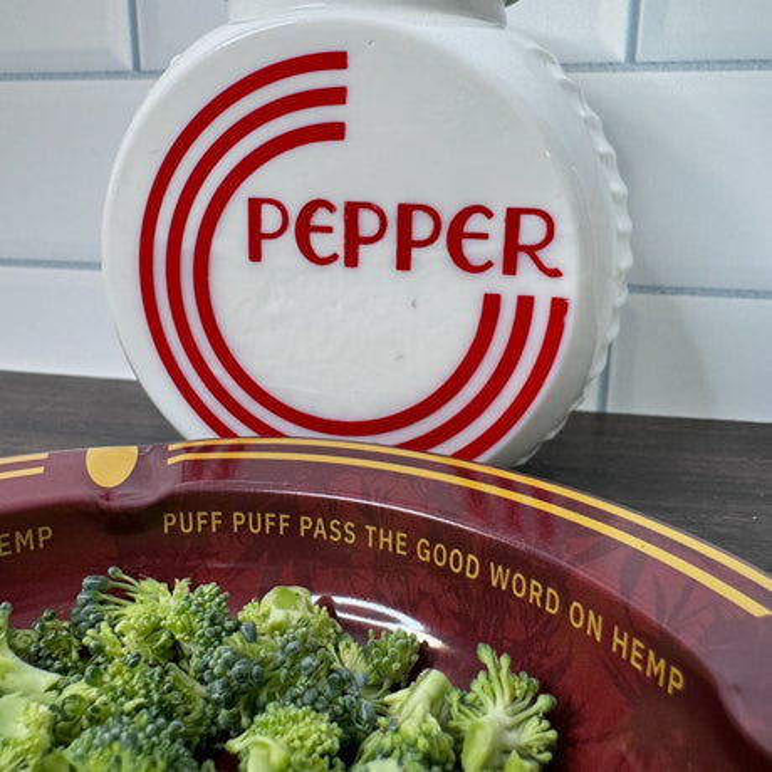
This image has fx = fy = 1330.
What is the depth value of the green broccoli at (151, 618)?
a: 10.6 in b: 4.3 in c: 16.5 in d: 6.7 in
d: 6.7 in
